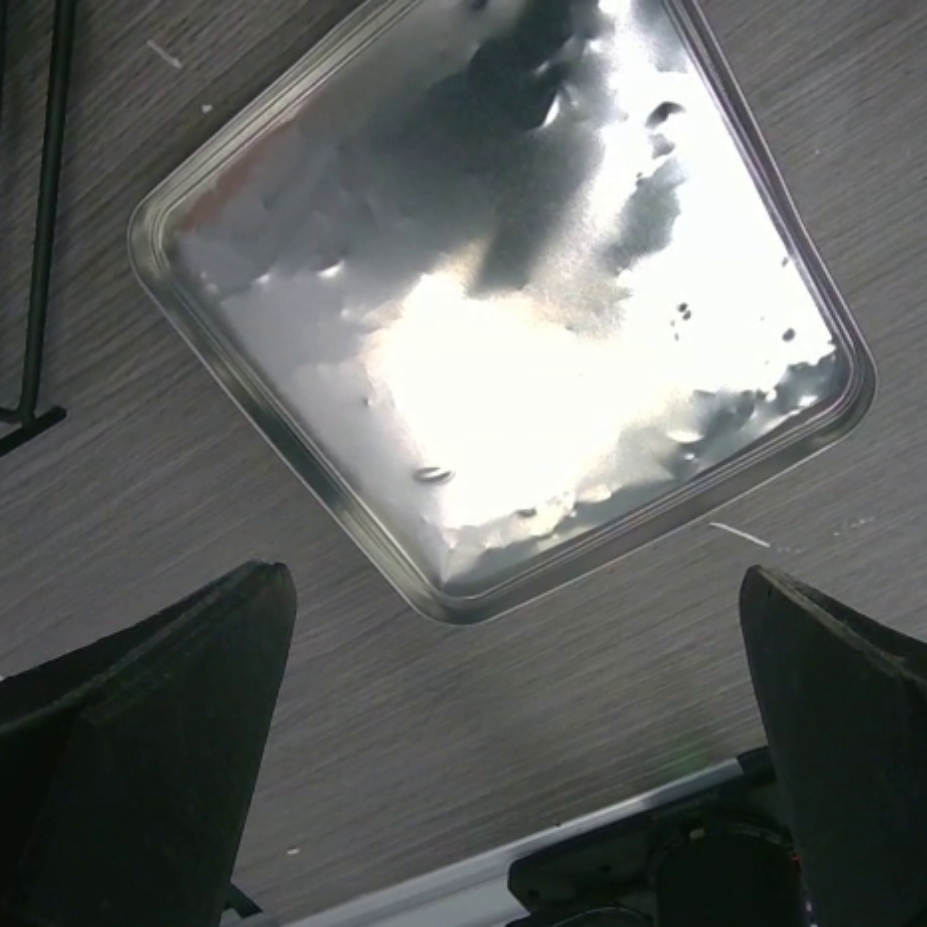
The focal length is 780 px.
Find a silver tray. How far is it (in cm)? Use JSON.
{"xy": [494, 263], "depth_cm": 25.0}
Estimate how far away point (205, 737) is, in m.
0.11
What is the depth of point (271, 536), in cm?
30.4
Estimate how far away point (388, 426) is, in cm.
27.9
